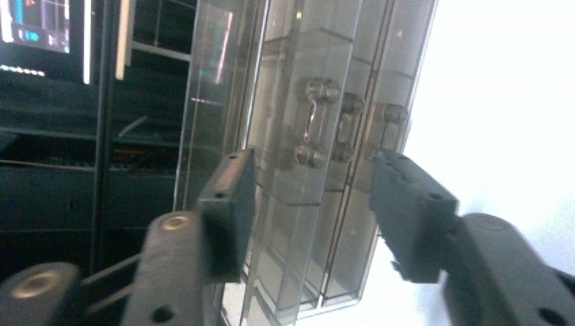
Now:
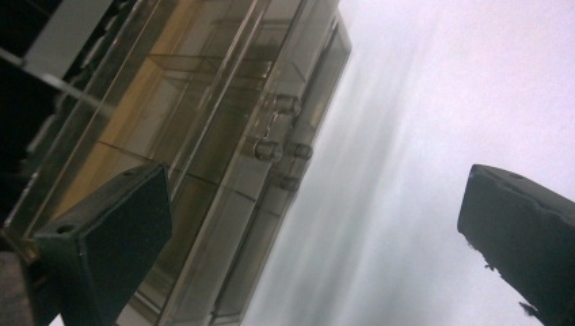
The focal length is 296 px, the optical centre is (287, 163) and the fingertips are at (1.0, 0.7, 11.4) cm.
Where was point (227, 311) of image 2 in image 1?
[339, 292]
